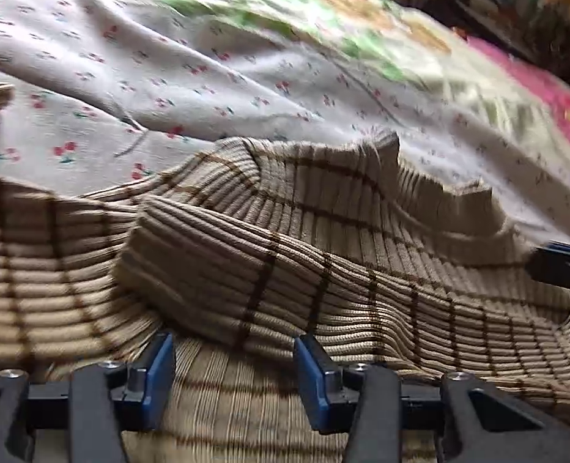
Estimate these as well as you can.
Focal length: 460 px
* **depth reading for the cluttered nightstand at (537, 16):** 50 inches
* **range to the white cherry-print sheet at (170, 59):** 13 inches
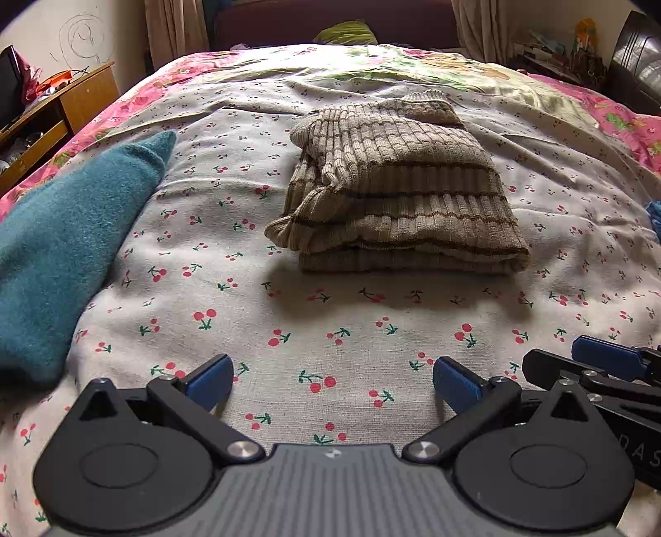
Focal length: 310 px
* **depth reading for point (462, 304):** 8 inches
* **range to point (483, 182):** 9 inches
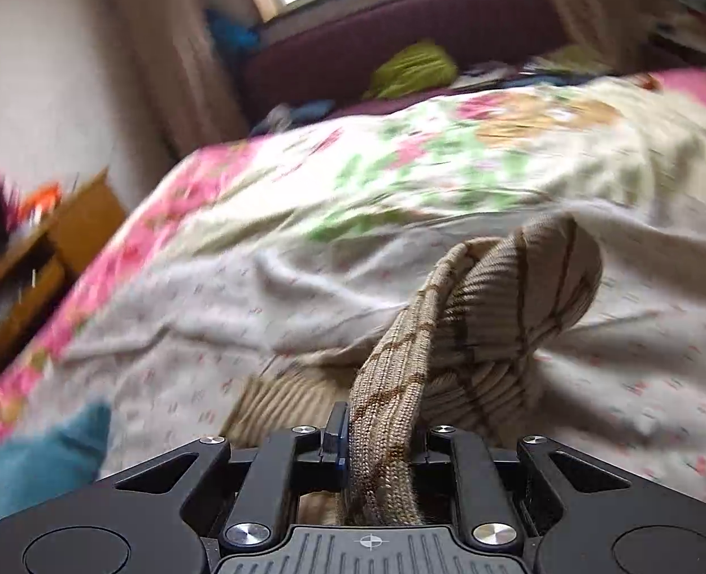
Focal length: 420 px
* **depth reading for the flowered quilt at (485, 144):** 26 inches
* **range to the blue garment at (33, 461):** 13 inches
